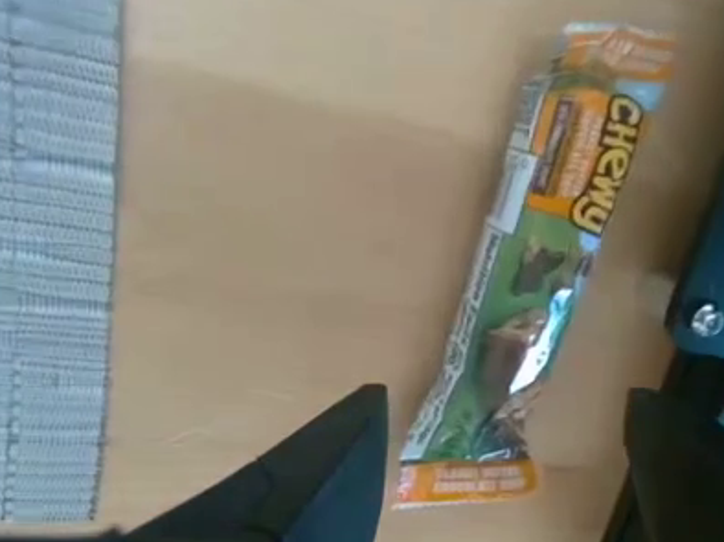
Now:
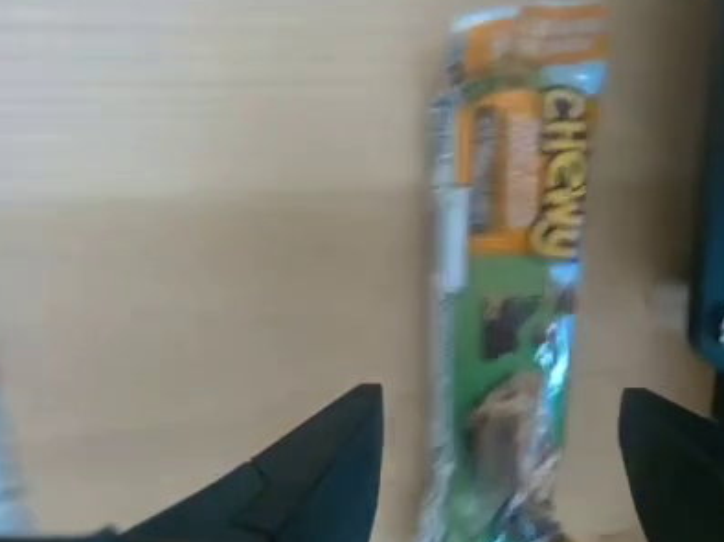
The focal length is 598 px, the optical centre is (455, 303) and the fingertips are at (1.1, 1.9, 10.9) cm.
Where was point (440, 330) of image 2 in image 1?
[484, 261]
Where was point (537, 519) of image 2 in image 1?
[511, 432]
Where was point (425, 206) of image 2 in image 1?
[496, 162]
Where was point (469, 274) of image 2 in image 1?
[518, 223]
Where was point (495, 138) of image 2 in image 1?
[568, 123]
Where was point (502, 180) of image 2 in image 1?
[565, 158]
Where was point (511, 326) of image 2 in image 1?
[540, 272]
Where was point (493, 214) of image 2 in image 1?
[550, 181]
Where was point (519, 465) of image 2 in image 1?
[511, 385]
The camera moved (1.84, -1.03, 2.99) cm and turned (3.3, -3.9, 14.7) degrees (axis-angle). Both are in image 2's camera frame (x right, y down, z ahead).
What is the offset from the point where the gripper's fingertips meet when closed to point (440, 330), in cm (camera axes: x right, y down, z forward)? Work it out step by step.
In image 1: (484, 261)
Lens distortion: small
Without the rotation = (484, 261) rotated by (-3.3, 3.9, -14.7) degrees = (517, 284)
Disparity in x = 517 − 440 = 77 px
Pixels from centre = 517 − 455 = 62 px
Depth = (focal length × move right − pixels from centre × move ahead) ÷ disparity = (598 × 1.84 − 62 × 2.99) ÷ 77 = (1100.32 − 185.38) ÷ 77 = 914.94 ÷ 77 = 11.9 cm
Right of the camera = (x − centre x) × depth ÷ focal length = (440 − 455) × 11.9 ÷ 598 = -0.3 cm
Down from the camera = (y − centre y) × depth ÷ focal length = (330 − 303) × 11.9 ÷ 598 = 0.5 cm
Offset = (right, down, depth) − fingertips = (-0.3, 0.5, 11.9) − (1.1, 1.9, 10.9) = (-1.4, -1.4, 1.0) cm
Between the fingers? maybe
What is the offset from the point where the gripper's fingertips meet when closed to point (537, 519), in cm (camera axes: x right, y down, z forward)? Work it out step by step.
In image 1: (511, 432)
Lens distortion: small
Without the rotation = (511, 432) rotated by (-3.3, 3.9, -14.7) degrees = (589, 445)
Disparity in y = 445 − 519 = -74 px
Pixels from centre = 445 − 303 = 142 px
Depth = (focal length × move down − pixels from centre × move ahead) ÷ disparity = (598 × (-1.03) − 142 × 2.99) ÷ (-74) = (-615.94 − 424.58) ÷ (-74) = -1040.52 ÷ (-74) = 14.1 cm
Right of the camera = (x − centre x) × depth ÷ focal length = (537 − 455) × 14.1 ÷ 598 = 1.9 cm
Down from the camera = (y − centre y) × depth ÷ focal length = (519 − 303) × 14.1 ÷ 598 = 5.1 cm
Offset = (right, down, depth) − fingertips = (1.9, 5.1, 14.1) − (1.1, 1.9, 10.9) = (0.8, 3.2, 3.2) cm
Between the fingers? no
